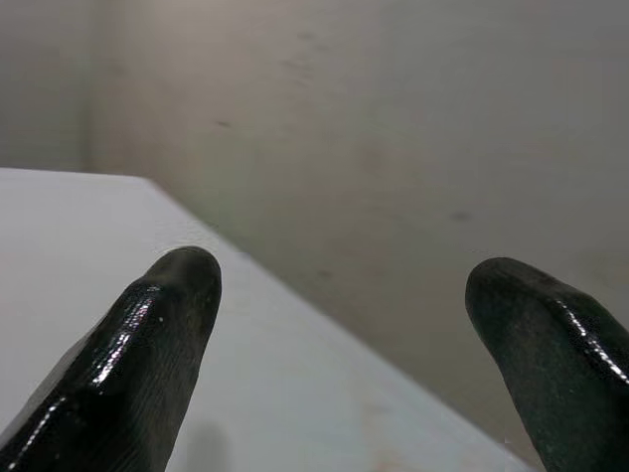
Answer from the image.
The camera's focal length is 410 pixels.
From the camera's viewpoint, the closer of the surface at (501, 357) and the surface at (297, 157) is the surface at (501, 357).
The segment joining the surface at (297, 157) and the surface at (285, 152) has a length of 1.2 in.
Between the surface at (285, 152) and the surface at (322, 366), the one lying at greater depth is the surface at (285, 152).
